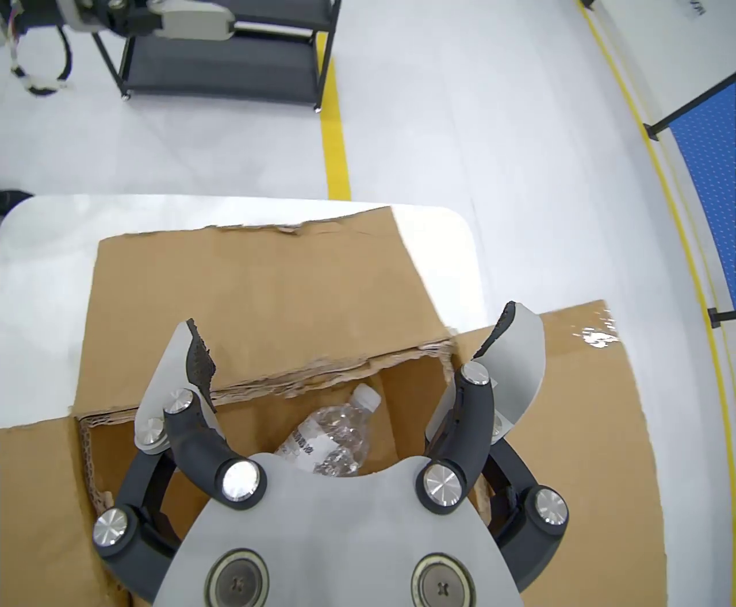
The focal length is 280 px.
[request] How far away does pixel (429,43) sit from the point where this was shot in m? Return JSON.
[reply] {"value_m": 1.38}
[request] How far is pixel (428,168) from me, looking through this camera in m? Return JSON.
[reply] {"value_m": 1.22}
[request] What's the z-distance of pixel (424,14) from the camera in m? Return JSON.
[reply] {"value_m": 1.43}
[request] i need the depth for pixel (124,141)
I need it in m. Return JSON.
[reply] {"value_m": 0.97}
